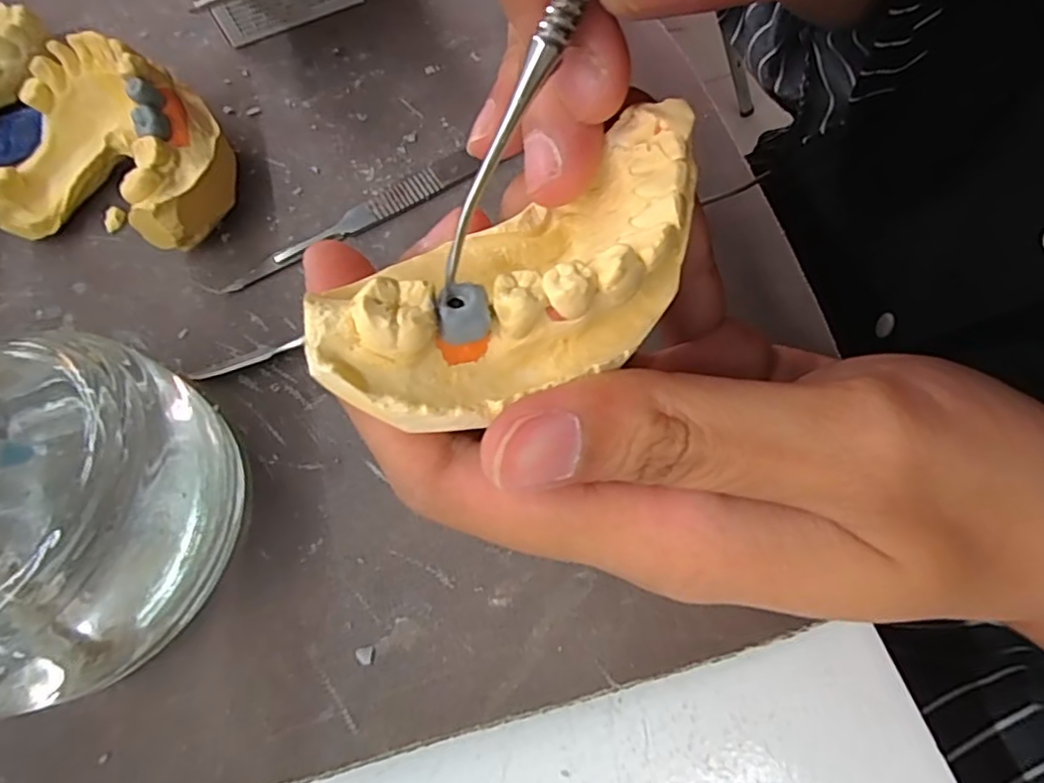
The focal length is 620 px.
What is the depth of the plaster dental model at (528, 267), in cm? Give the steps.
Edges: (317, 383), (695, 167)
True span ≈ 6.5 cm
Apparent span = √((695 - 317)² + (383 - 167)²) = 435 px
Distance = focal length × true span / apparent span = 620 × 6.5 / 435 = 9.3 cm
